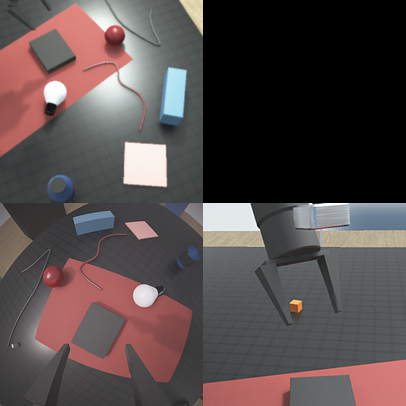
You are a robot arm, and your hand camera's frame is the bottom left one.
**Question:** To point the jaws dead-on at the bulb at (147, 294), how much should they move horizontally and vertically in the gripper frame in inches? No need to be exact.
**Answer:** 4 in to the right, 1 in up.

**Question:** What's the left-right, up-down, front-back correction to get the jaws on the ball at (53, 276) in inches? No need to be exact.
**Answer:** 4 in to the left, 2 in up, 6 in forward.

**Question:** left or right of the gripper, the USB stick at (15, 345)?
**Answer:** Left.

